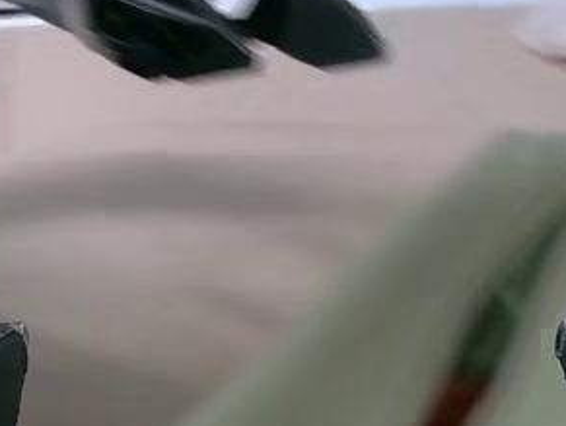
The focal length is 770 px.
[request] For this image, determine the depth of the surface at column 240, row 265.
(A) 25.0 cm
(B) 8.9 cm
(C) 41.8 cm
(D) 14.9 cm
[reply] (C) 41.8 cm
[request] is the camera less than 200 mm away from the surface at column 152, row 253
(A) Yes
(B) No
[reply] (B) No
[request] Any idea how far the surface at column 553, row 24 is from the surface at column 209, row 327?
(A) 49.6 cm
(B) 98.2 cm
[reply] (A) 49.6 cm
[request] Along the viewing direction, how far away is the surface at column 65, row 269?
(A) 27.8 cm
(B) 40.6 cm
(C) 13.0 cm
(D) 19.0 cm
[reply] (B) 40.6 cm
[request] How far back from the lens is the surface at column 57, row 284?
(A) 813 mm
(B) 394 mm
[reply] (B) 394 mm
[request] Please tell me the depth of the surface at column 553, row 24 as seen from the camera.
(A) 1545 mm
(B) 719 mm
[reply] (B) 719 mm
